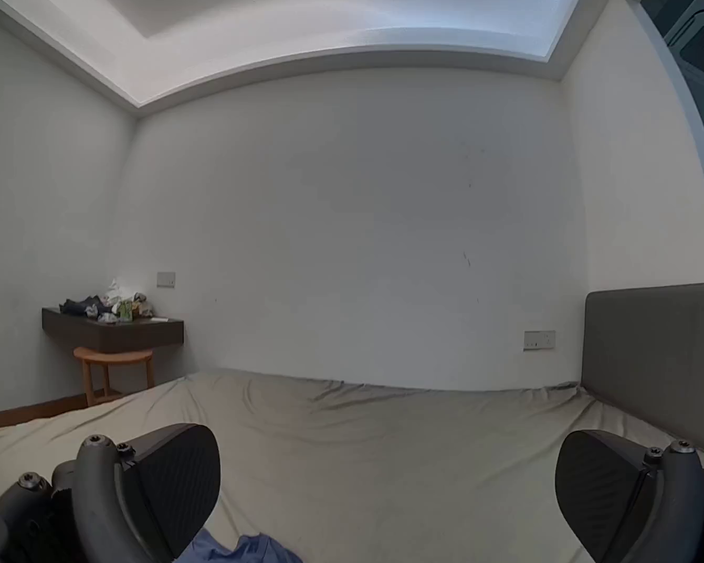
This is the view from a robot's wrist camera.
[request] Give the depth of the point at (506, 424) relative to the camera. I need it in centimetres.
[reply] The camera is separated from the point at (506, 424) by 88.3 cm.
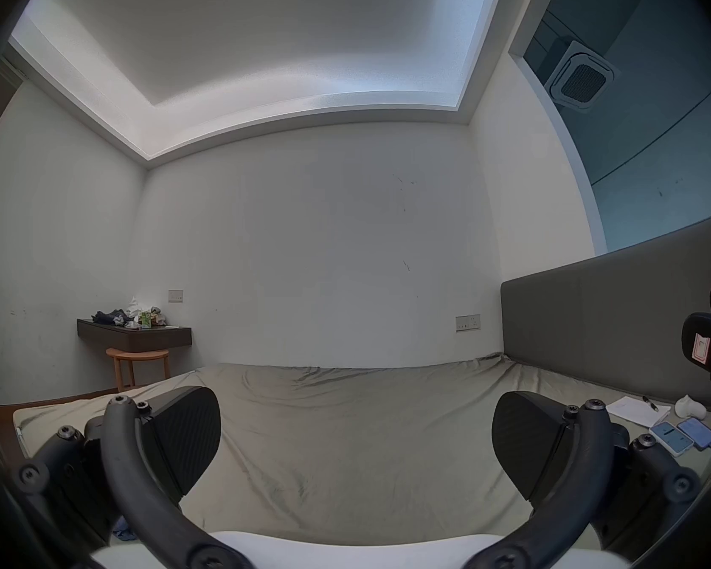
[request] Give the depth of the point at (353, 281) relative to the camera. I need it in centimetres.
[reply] The camera is separated from the point at (353, 281) by 154.0 cm.
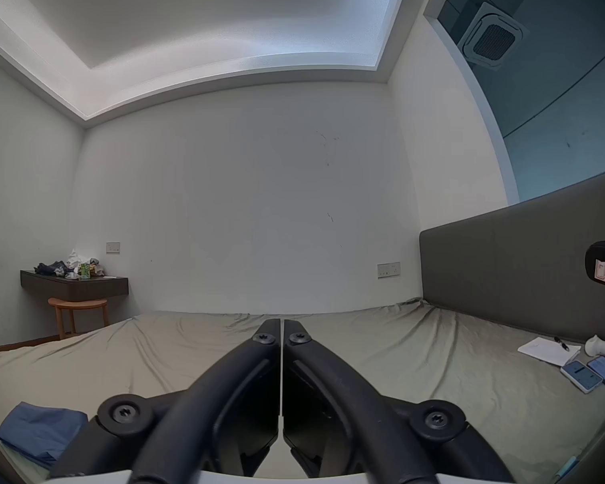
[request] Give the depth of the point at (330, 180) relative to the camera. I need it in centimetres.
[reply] The camera is separated from the point at (330, 180) by 156.8 cm.
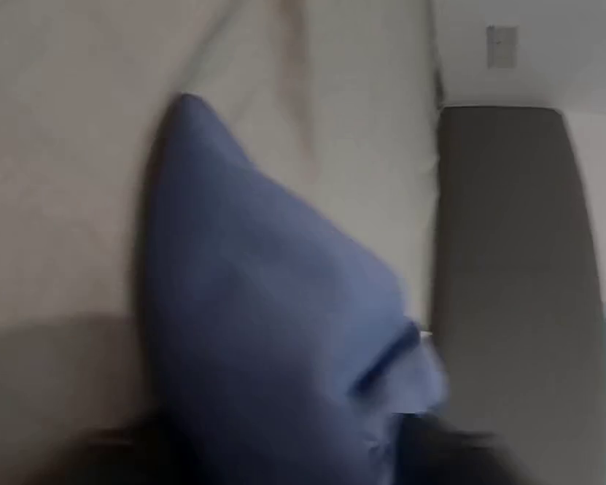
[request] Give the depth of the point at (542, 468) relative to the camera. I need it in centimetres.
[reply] The camera is separated from the point at (542, 468) by 74.6 cm.
